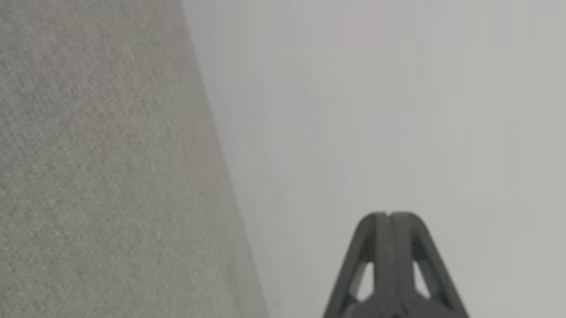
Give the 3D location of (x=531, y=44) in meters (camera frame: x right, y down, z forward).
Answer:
(0.235, -0.110, 0.478)

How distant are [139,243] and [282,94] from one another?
30.6 cm

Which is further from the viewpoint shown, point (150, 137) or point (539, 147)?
point (539, 147)

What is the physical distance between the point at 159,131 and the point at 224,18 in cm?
23.9

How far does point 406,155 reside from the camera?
570 mm

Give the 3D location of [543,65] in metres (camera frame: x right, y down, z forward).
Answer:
(0.252, -0.092, 0.485)

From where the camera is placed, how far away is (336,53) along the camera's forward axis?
0.525 metres

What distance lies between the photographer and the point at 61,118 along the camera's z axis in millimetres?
243

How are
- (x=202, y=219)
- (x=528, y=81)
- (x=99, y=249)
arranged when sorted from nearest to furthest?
(x=99, y=249), (x=202, y=219), (x=528, y=81)

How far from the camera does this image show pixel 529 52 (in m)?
0.482

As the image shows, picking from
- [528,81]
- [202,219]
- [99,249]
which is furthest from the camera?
[528,81]

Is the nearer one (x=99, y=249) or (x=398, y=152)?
(x=99, y=249)

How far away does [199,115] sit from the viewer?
15.21 inches

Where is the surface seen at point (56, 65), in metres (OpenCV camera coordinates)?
(-0.093, -0.039, 0.244)

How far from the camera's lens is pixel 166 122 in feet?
1.093

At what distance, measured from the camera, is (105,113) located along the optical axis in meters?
0.274

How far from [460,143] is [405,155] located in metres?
0.061

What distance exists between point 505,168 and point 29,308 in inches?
18.78

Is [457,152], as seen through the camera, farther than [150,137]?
Yes

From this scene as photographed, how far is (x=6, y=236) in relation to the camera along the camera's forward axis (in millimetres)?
210

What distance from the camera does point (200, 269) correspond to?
354 millimetres

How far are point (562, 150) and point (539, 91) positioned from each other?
79mm

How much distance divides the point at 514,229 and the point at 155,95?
45.6cm
